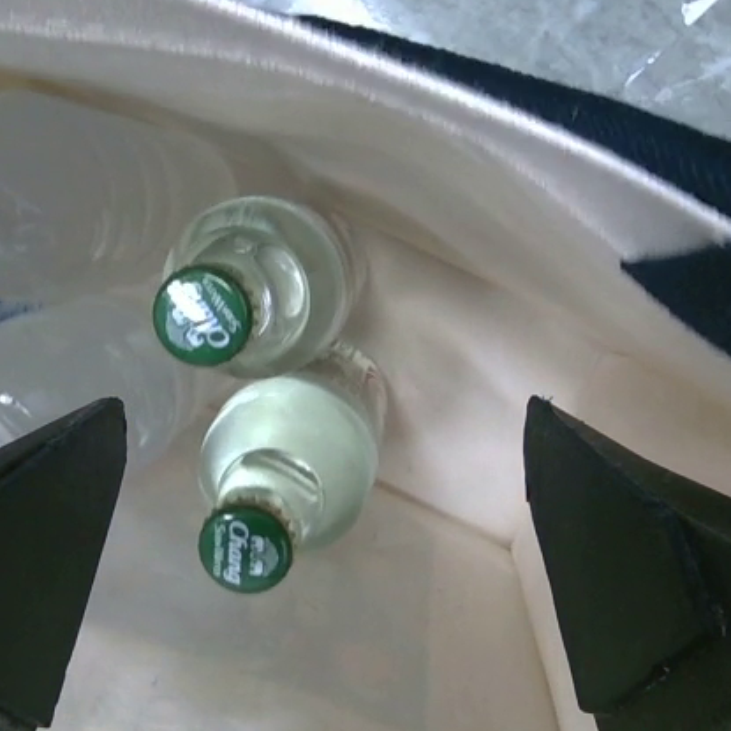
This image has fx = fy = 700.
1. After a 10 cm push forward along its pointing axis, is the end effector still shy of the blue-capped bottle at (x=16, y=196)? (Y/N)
N
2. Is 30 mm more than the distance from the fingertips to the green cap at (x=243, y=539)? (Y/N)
N
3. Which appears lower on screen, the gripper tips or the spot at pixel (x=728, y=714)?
The spot at pixel (x=728, y=714) is lower in the image.
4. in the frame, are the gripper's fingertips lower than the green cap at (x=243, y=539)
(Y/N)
N.
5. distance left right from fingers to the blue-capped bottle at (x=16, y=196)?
From here, 8.2 cm to the left.
